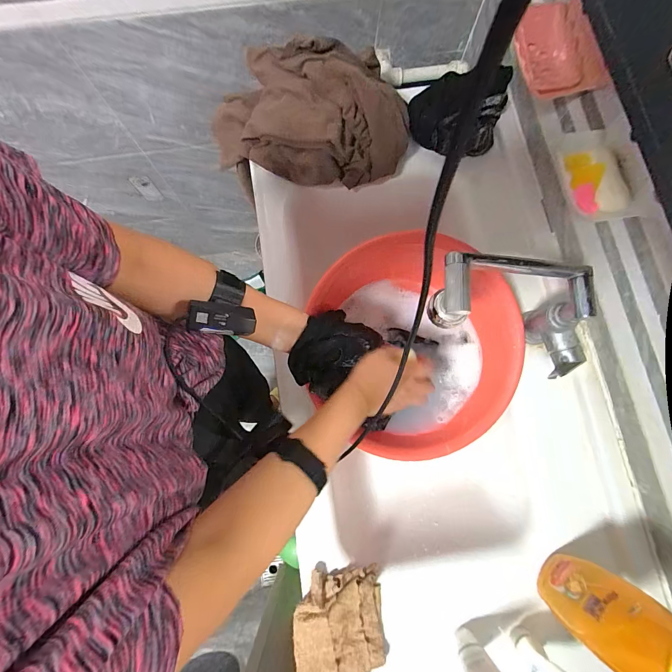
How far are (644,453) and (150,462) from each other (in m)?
0.606

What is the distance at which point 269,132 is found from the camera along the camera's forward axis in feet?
1.822

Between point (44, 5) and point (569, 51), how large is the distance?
0.887m

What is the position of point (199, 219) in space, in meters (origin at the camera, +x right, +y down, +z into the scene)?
(-0.506, -0.435, 1.222)

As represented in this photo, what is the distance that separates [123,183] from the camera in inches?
39.61

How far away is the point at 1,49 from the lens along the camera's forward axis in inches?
24.64

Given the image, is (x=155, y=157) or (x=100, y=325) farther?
(x=155, y=157)

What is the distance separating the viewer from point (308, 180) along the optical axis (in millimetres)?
568

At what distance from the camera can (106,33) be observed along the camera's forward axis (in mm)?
635

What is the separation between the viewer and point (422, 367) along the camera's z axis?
46.6 cm

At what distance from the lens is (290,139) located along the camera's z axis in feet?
1.771

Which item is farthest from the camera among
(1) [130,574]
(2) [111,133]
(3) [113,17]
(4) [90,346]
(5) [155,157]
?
(5) [155,157]

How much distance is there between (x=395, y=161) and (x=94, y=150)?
0.833 metres

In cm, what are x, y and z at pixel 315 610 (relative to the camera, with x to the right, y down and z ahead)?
(-2.8, 36.9, 44.3)

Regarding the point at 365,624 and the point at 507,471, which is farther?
the point at 507,471

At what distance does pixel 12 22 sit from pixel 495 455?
1170mm

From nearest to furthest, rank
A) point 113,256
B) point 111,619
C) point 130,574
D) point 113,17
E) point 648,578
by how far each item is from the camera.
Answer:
1. point 111,619
2. point 130,574
3. point 113,256
4. point 648,578
5. point 113,17

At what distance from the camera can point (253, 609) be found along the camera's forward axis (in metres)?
1.187

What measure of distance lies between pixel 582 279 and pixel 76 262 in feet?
1.747

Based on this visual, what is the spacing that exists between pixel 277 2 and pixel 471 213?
1.840 feet

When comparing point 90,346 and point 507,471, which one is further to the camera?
point 507,471

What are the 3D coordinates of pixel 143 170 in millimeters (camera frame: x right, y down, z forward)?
(-573, -493, 979)

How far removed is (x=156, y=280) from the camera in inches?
14.38
